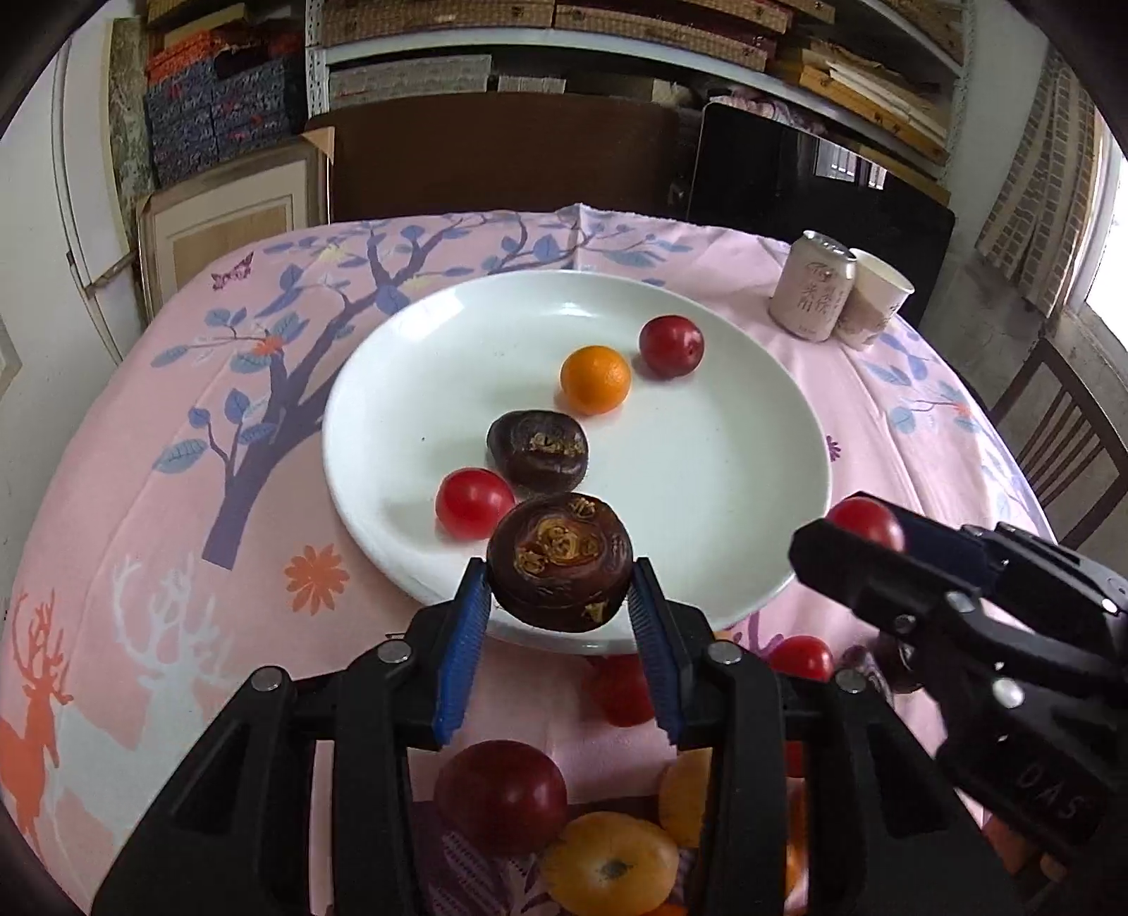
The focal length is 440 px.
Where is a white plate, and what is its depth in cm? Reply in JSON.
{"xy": [710, 466], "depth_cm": 22.1}
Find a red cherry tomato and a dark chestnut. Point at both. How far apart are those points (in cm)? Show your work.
Red cherry tomato: pixel (471, 500), depth ≈ 16.3 cm
Dark chestnut: pixel (558, 558), depth ≈ 11.2 cm
Offset across the image ≈ 3.4 cm
Depth offset = 16.3 - 11.2 = 5.1 cm
Distance = √(offset across the image² + depth offset²) = √(3.4² + 5.1²) = 6.1 cm
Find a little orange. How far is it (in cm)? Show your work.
Pixel: (593, 376)
Opposite edges: (564, 394), (627, 363)
Span in pixels = √((627 - 564)² + (394 - 363)²) = 70 px
True span ≈ 3.6 cm
Depth = focal length · true span / span in pixels = 440 · 3.6 / 70 = 22.6 cm
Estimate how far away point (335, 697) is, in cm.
6.8
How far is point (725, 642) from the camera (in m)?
0.079
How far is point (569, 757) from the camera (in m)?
0.132
